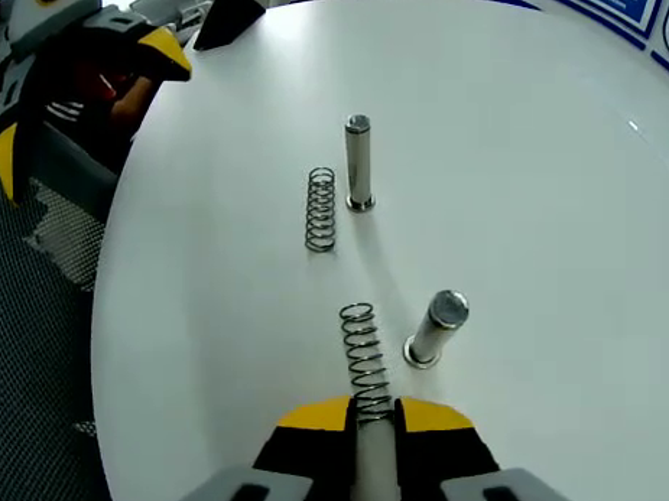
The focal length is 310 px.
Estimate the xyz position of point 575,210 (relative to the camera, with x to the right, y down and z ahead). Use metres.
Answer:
(0.161, -0.029, 0.158)

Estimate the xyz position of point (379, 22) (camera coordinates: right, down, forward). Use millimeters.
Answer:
(55, -350, 369)

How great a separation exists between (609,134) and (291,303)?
340 millimetres

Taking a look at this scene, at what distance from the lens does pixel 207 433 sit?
0.12 m

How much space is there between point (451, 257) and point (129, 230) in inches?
8.56

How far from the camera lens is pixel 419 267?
149 millimetres

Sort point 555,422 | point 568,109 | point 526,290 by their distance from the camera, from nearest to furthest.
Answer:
point 555,422 → point 526,290 → point 568,109

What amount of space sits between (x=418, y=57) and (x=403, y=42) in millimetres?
53

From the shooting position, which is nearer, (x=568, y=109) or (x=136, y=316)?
(x=136, y=316)

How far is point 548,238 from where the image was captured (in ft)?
0.49

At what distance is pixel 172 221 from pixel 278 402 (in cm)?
13.6

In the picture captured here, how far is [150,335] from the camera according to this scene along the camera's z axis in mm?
144

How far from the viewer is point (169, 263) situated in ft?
0.55

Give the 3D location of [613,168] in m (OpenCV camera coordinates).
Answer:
(0.241, -0.076, 0.177)

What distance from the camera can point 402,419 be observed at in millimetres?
91

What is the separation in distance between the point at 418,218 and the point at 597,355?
12.9 centimetres

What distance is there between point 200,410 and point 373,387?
84 millimetres

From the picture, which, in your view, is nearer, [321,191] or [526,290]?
[526,290]

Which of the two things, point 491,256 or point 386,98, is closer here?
point 491,256

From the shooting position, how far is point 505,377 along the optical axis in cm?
11.4

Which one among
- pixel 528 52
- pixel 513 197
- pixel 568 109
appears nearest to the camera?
pixel 513 197

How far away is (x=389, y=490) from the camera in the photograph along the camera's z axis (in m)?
0.10

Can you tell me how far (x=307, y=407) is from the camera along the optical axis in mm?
95
